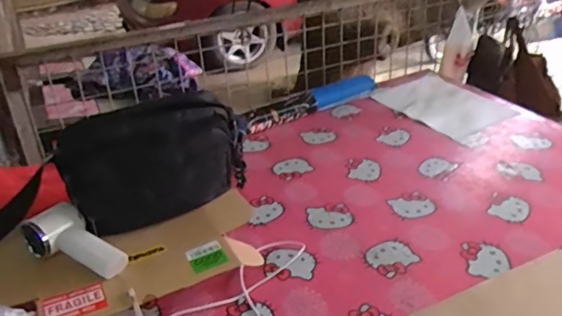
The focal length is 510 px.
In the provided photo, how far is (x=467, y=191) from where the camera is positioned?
3.144 ft

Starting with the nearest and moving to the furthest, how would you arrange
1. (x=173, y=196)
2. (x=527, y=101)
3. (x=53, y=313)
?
1. (x=53, y=313)
2. (x=173, y=196)
3. (x=527, y=101)

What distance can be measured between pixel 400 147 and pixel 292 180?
0.863 feet

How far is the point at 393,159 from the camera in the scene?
107.5cm

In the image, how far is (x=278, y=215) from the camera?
36.79 inches

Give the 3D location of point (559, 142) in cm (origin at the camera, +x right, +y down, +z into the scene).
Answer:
(59.7, -3.3, 110.3)

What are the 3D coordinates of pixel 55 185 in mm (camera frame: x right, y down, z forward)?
(-428, 53, 979)

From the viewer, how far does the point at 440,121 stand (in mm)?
1208

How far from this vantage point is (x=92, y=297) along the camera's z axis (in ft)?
2.213

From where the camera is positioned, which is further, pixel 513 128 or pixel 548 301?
pixel 513 128

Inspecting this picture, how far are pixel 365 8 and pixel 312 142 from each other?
0.423 meters

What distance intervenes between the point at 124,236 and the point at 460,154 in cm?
69.3

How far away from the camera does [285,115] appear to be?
1235 millimetres

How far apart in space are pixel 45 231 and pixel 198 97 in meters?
0.297

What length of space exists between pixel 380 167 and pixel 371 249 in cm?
25.8

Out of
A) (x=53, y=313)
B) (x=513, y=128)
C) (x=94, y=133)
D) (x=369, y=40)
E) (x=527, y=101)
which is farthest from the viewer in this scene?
(x=527, y=101)

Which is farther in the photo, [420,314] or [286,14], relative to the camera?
[286,14]

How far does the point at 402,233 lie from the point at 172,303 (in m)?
0.392

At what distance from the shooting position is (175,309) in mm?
733

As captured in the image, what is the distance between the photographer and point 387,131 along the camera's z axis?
1172mm

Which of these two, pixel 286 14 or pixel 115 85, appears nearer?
pixel 286 14

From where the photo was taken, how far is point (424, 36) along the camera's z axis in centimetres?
147.6

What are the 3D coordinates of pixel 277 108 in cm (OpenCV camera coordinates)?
(-0.9, -12.0, 123.9)
